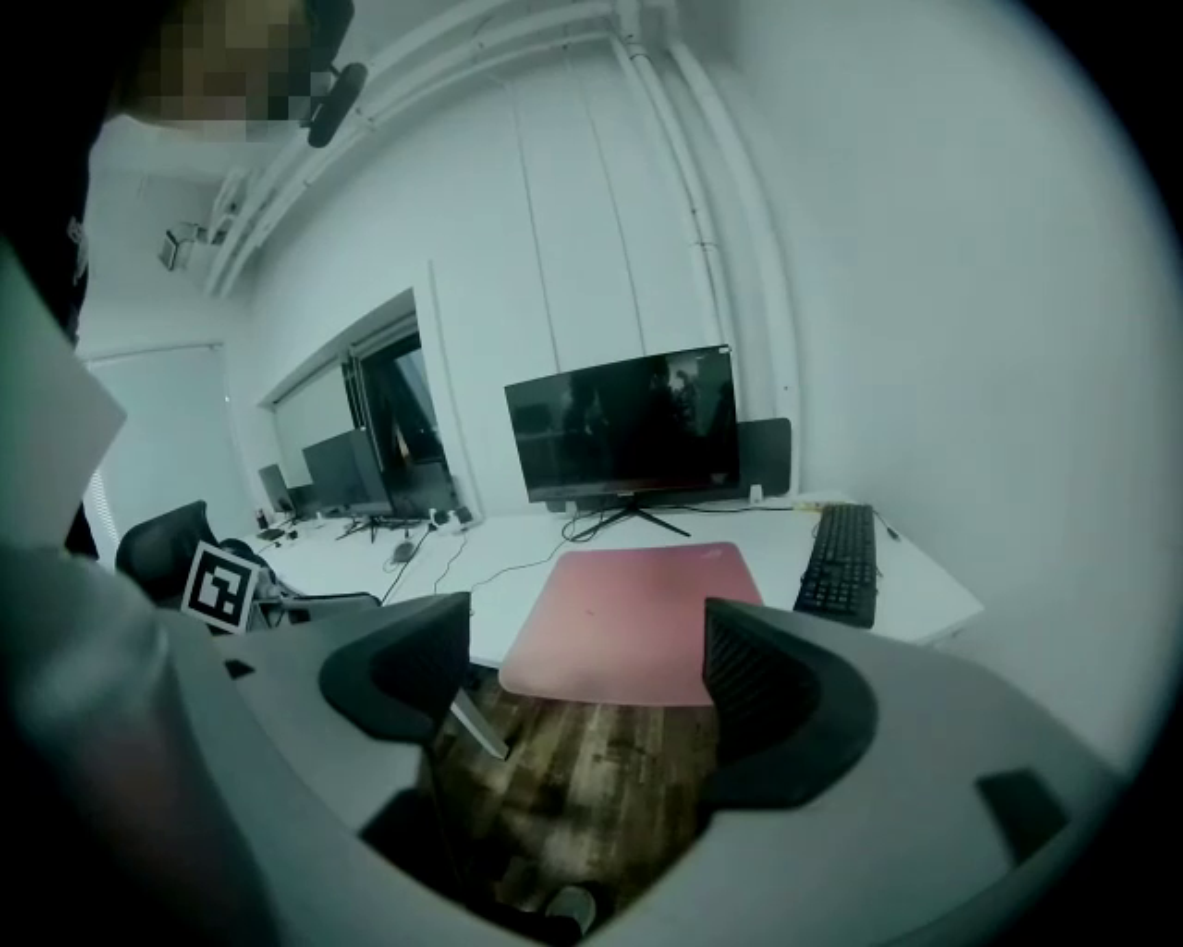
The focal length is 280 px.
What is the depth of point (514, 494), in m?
1.135
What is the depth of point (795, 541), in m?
0.578
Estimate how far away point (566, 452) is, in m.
0.799
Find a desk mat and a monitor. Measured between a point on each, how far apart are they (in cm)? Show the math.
Desk mat: at (633, 624), depth ≈ 46.1 cm
Monitor: at (629, 428), depth ≈ 73.3 cm
Gap across the image ≈ 38.6 cm
Depth gap = 73.3 - 46.1 = 27.2 cm
Total distance = √(gap across the image² + depth gap²) = √(38.6² + 27.2²) = 47.2 cm
